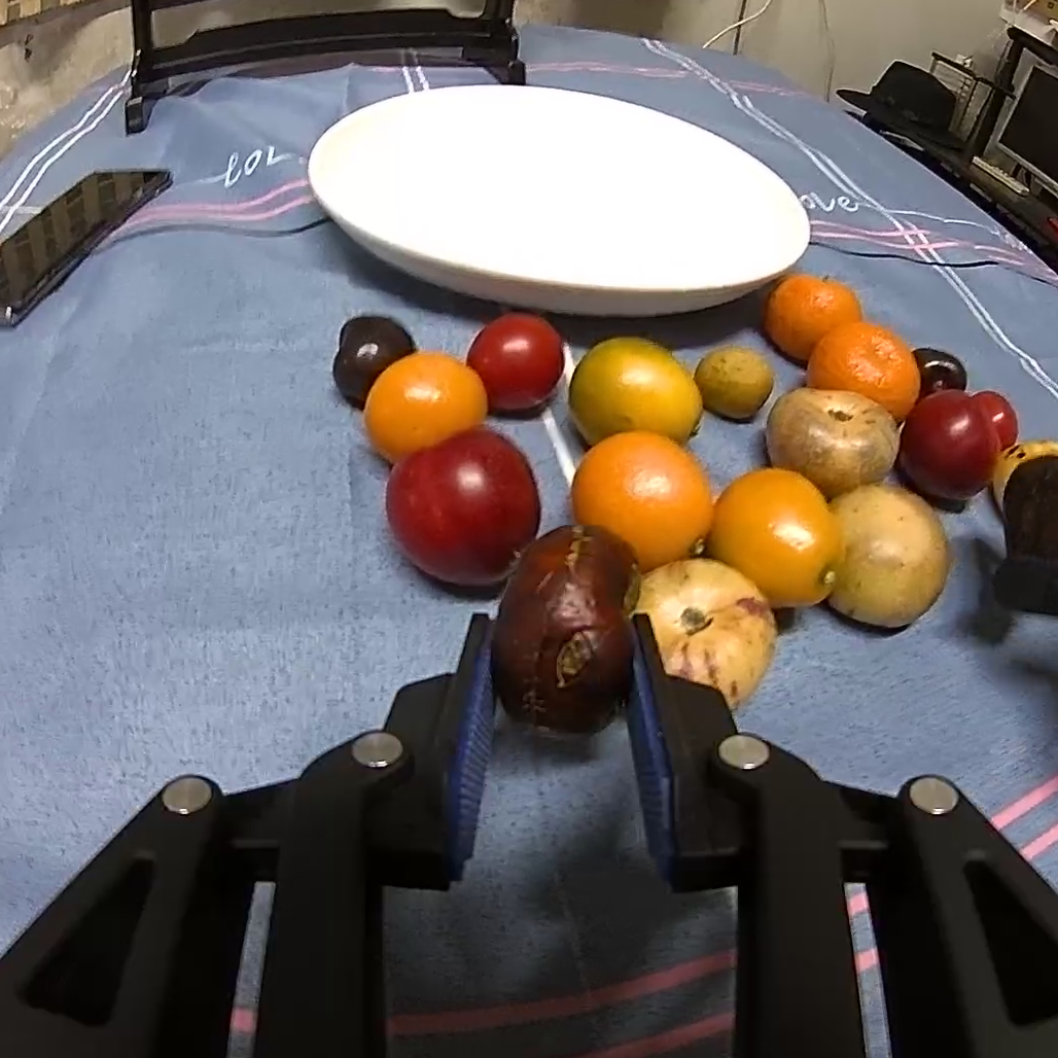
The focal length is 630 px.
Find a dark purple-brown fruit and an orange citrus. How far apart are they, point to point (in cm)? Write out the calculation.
Dark purple-brown fruit: at (565, 631), depth: about 9.9 cm
Orange citrus: at (642, 497), depth: about 15.6 cm
Offset across the image: about 2.7 cm
Depth offset = 15.6 - 9.9 = 5.7 cm
Straight-line distance = sqrt(offset across the image^2 + depth offset^2) = sqrt(2.7^2 + 5.7^2) = 6.3 cm
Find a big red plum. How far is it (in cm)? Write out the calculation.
Location: (462, 505)
Edges: (397, 546), (536, 483)
Apparent size = sqrt((536 - 397)^2 + (546 - 483)^2) = 153 px
Actual size: about 3.7 cm
Distance from the camera = focal length * actual size / apparent size = 630 * 3.7 / 153 = 15.2 cm
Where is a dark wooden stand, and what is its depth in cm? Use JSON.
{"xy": [326, 29], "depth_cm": 44.7}
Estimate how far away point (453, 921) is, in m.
0.10
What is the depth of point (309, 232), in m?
0.27
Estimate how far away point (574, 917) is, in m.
0.10
